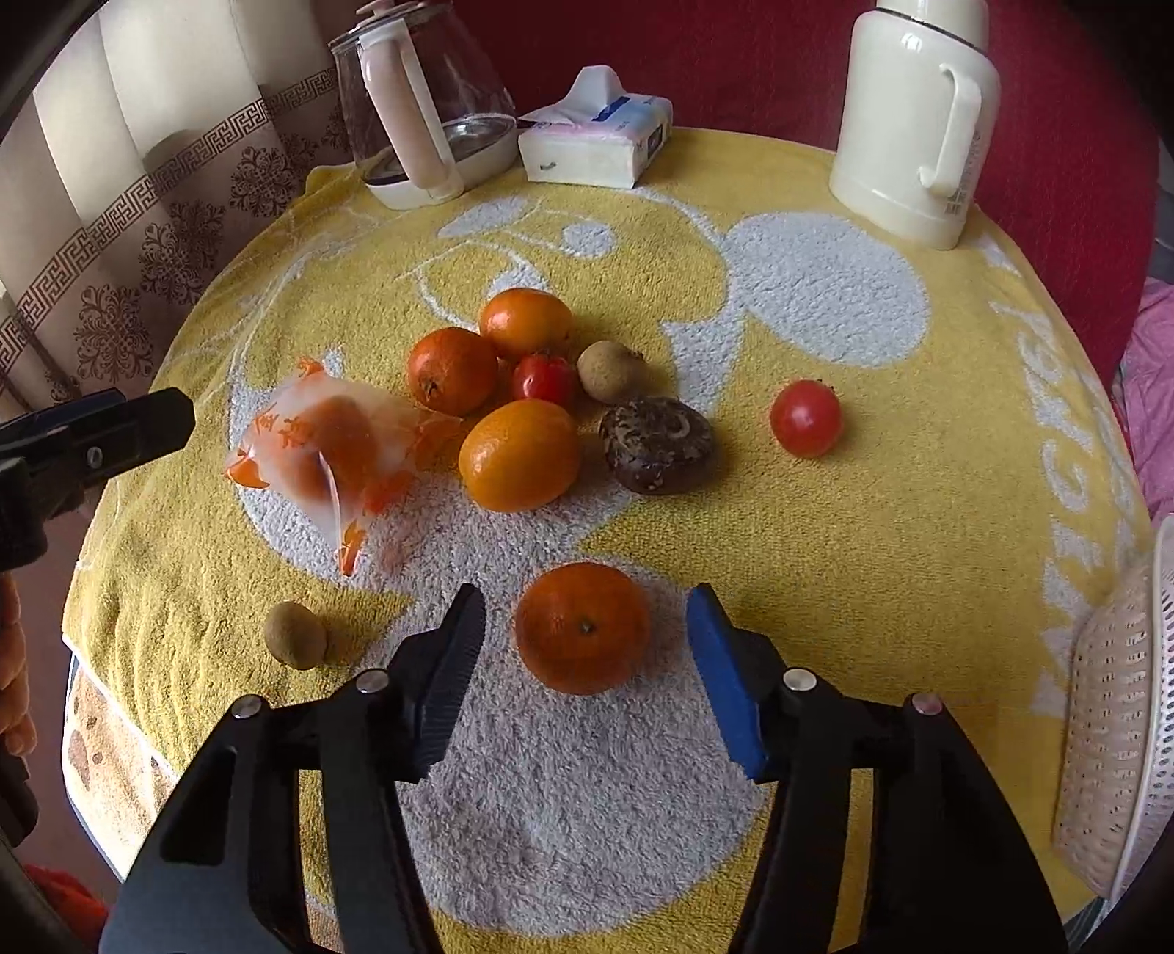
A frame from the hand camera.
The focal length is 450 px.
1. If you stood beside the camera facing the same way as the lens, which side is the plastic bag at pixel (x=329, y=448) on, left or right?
Left
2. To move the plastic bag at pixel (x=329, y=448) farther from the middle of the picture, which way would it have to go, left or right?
Left
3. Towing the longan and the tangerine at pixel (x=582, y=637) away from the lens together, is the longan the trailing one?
No
